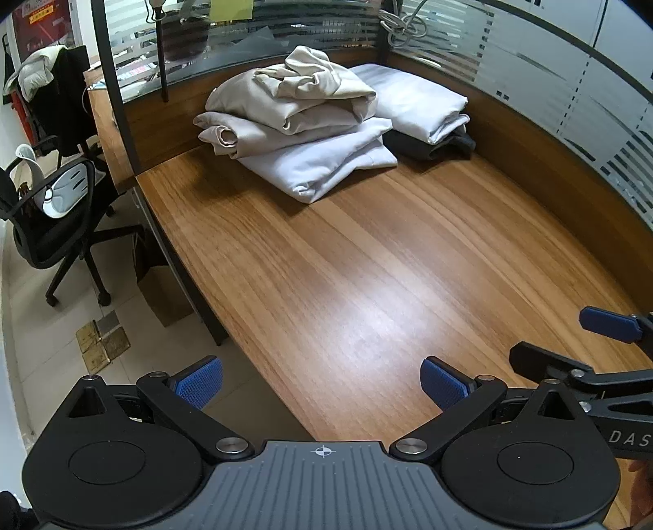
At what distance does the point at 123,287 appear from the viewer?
1.177m

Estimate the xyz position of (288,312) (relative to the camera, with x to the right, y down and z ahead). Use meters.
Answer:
(-0.040, 0.034, 0.317)

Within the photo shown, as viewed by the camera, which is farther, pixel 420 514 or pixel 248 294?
pixel 248 294

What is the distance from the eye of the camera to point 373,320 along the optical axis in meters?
0.322

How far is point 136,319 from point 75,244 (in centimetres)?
41.1

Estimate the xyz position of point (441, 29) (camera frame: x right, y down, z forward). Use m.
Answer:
(0.246, -0.535, 0.451)

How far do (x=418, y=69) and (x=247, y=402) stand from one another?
3.564 feet

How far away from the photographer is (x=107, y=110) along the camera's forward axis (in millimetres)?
609

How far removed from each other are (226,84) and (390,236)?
0.350 m

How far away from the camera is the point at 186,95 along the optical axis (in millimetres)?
395

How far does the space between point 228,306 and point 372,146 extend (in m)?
0.333

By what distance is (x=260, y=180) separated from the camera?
0.436 meters

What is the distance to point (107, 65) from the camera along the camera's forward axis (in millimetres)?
264

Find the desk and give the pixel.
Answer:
[367, 285]

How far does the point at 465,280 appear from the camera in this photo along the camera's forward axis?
367 mm

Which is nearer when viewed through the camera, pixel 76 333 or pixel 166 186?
pixel 166 186

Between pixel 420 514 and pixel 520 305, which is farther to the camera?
pixel 520 305

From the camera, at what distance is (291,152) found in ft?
1.298
